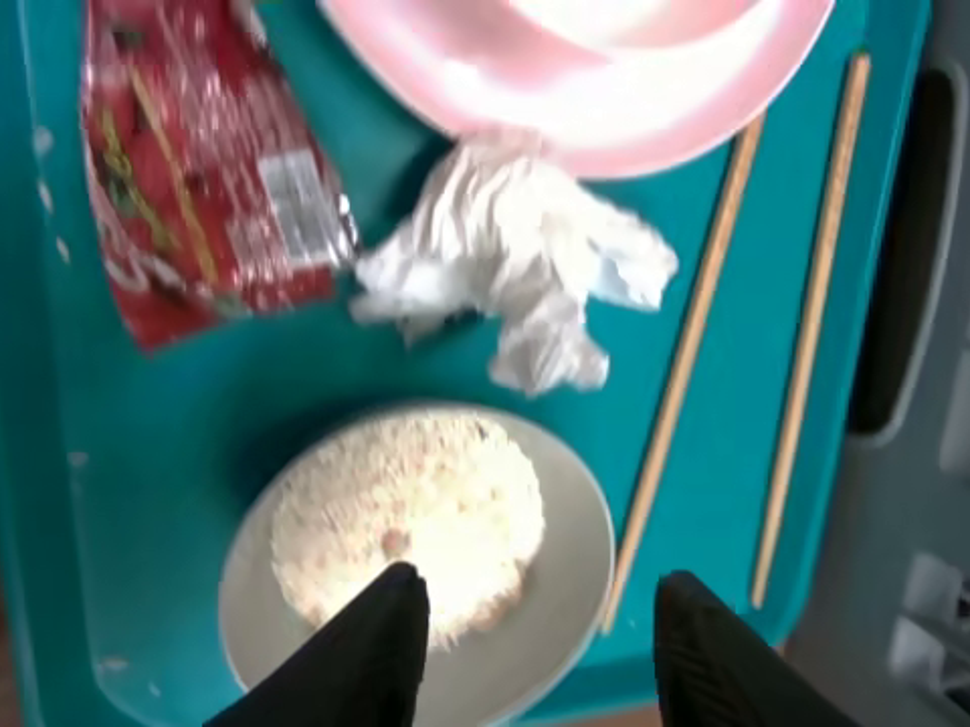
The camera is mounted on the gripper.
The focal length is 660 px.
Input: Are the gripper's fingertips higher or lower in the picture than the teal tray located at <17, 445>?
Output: lower
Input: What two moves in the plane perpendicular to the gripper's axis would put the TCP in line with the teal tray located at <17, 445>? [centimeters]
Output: left: 14.9 cm; down: 2.9 cm
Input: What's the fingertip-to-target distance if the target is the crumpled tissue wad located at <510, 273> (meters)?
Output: 0.093 m
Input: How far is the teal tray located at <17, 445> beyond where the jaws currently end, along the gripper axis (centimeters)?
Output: 8.4 cm
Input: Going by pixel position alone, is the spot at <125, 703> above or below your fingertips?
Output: below
